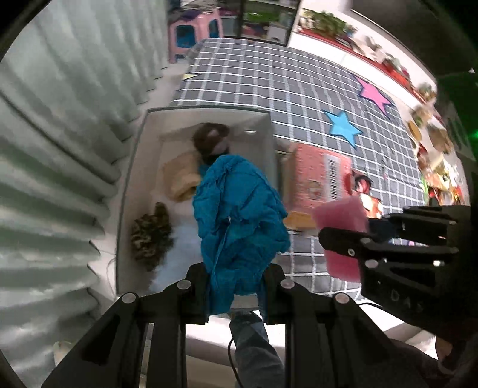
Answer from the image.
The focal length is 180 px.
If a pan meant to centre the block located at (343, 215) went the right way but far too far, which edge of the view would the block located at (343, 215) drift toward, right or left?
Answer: Left.
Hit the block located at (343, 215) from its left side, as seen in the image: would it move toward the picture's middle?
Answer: No.
